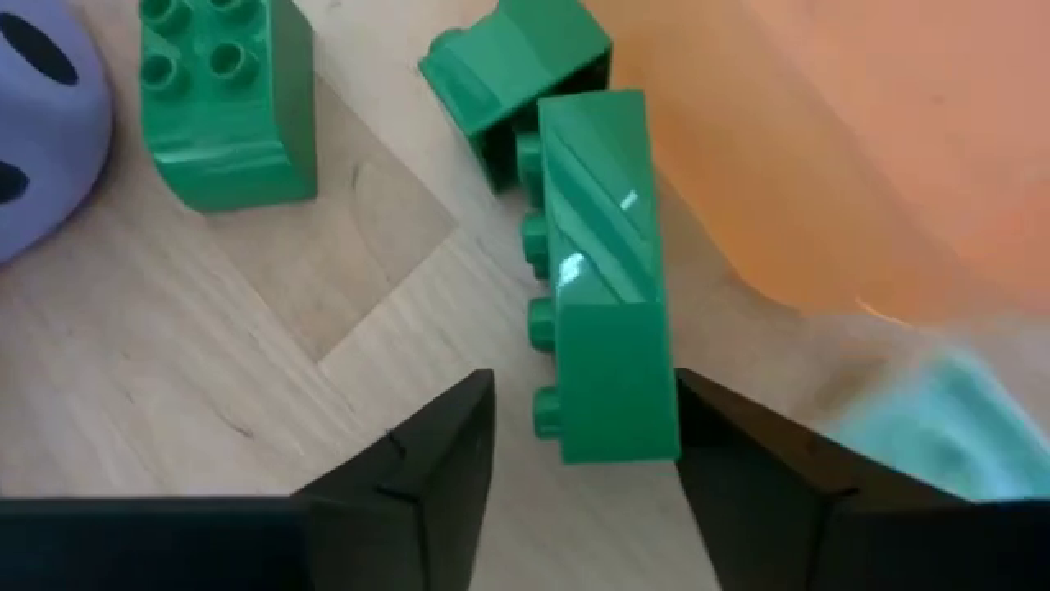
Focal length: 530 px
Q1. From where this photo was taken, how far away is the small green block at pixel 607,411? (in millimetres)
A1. about 79 mm

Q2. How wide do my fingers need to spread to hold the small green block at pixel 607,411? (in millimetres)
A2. about 17 mm

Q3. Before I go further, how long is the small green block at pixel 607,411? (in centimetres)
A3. about 5.8 cm

